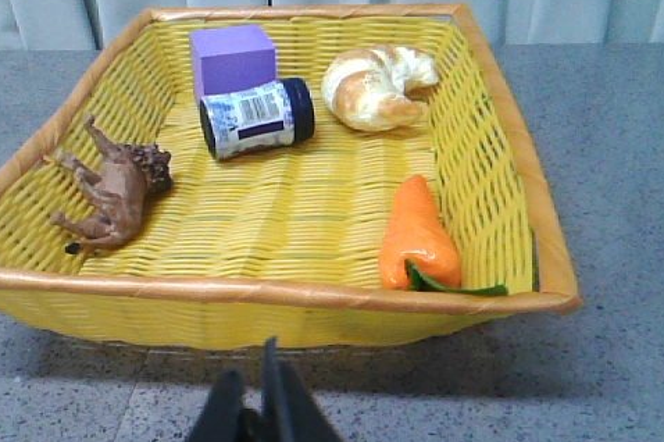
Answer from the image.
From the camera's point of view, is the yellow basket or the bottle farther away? bottle
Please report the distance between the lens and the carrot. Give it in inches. 13.6
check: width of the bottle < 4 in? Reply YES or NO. YES
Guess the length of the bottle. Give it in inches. 3.1
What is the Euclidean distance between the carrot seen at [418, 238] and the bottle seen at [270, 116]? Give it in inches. 7.2
